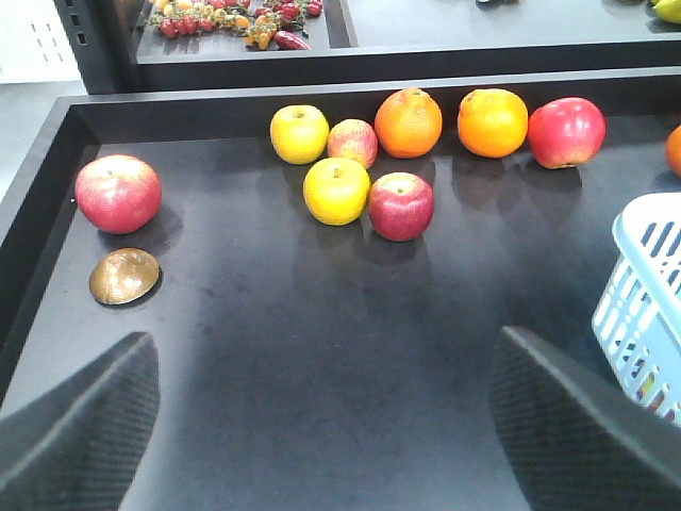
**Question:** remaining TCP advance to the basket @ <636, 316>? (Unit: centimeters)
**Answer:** 27.6 cm.

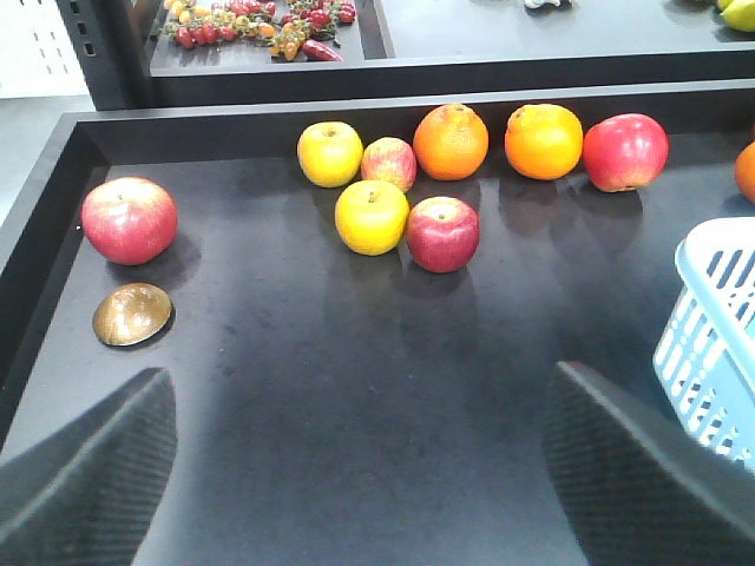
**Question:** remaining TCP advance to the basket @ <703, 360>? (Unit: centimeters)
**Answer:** 27.7 cm.

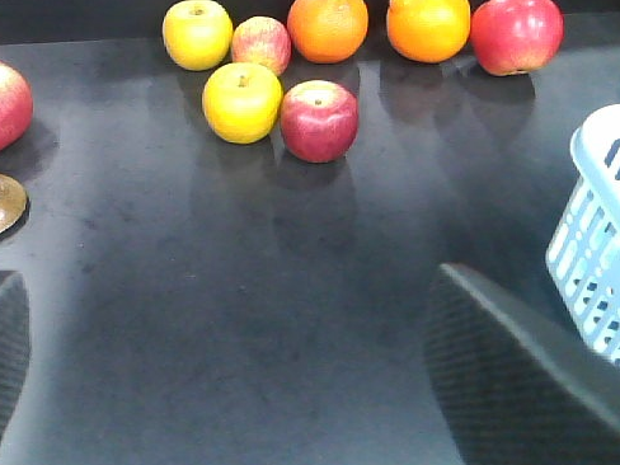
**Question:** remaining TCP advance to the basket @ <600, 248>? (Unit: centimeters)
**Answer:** 27.6 cm.

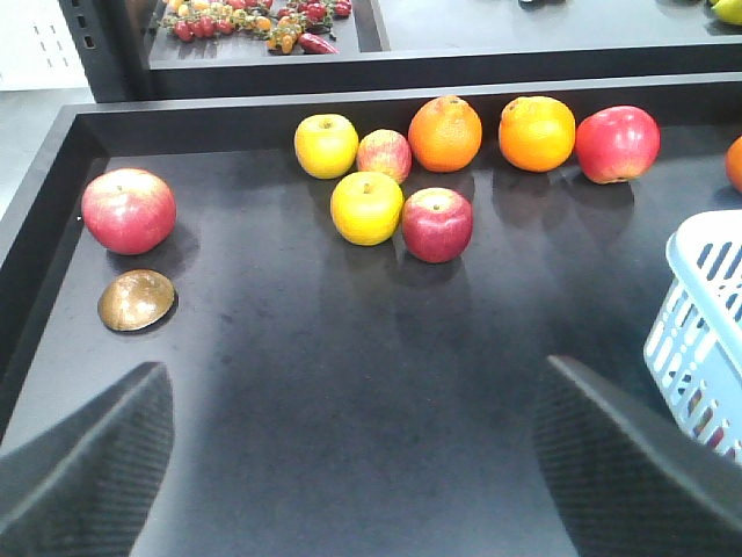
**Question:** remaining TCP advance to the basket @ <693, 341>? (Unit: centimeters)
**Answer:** 27.6 cm.

